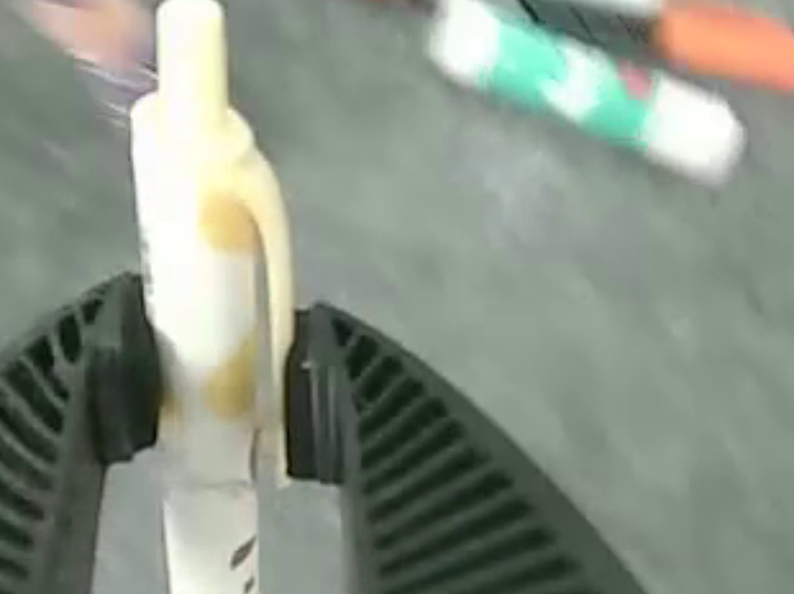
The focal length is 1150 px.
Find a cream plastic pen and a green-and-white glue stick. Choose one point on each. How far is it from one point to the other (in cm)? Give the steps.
Cream plastic pen: at (208, 193), depth ≈ 11.7 cm
Green-and-white glue stick: at (680, 126), depth ≈ 31.0 cm
Difference in the image plane ≈ 11.1 cm
Depth difference = 31.0 − 11.7 = 19.3 cm
Total distance = √(difference in the image plane² + depth difference²) = √(11.1² + 19.3²) = 22.3 cm
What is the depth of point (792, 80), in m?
0.325
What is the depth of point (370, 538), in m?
0.095
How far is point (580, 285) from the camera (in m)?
0.316
